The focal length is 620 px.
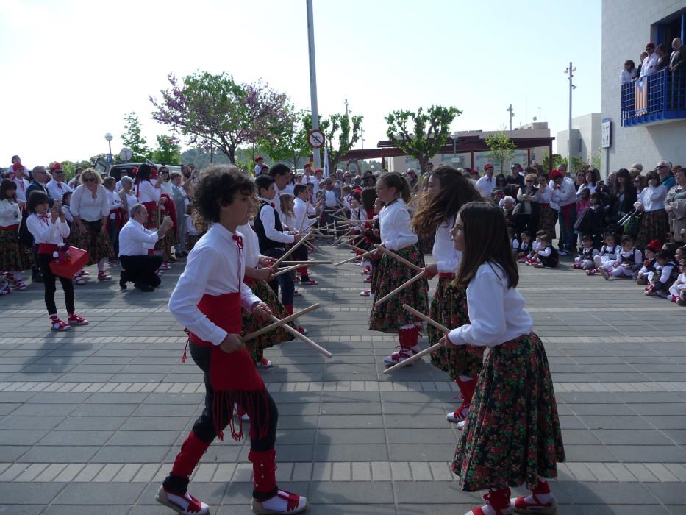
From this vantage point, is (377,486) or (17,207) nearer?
(377,486)

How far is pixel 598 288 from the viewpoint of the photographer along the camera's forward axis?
9.52 m

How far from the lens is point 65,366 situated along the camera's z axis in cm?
600

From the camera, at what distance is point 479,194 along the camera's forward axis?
15.6 feet

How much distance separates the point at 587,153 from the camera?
185 feet

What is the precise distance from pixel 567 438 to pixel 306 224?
5961 millimetres

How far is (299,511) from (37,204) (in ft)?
20.0

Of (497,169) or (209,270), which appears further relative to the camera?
(497,169)

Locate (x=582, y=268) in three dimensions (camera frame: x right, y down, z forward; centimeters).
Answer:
(442, 20, 1148)

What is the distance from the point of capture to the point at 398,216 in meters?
5.62

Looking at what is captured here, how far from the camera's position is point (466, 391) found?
426 cm

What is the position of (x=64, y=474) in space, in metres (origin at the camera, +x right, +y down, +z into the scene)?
(-1.70, 1.32, 3.80)

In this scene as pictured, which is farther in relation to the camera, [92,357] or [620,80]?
[620,80]

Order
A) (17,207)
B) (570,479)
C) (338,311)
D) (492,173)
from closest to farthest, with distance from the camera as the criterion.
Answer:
(570,479) → (338,311) → (17,207) → (492,173)

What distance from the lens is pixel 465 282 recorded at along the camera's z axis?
122 inches

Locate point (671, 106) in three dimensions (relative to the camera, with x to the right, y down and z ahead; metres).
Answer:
(7.24, -3.33, 13.70)

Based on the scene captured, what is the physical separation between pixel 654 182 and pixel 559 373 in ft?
23.3

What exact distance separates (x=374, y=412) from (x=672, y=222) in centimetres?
775

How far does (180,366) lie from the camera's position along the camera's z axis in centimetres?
590

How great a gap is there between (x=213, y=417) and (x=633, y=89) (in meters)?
15.4

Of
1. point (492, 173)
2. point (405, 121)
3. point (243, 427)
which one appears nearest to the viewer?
point (243, 427)

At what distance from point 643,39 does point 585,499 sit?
15.1 m

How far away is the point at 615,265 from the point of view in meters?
10.6
